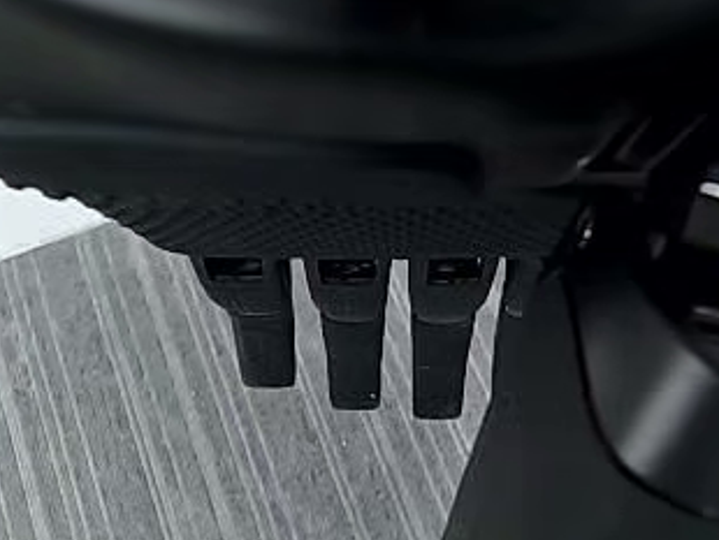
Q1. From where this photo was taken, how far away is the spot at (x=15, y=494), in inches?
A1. ~24.5 inches

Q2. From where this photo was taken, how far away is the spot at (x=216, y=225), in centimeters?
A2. ~8.7 centimeters

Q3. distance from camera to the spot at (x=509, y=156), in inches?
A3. ~2.5 inches

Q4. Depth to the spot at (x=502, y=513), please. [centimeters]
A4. ~6.8 centimeters

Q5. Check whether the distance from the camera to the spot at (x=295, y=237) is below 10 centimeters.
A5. yes

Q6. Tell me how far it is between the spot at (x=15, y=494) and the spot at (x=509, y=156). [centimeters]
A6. ~67.6 centimeters

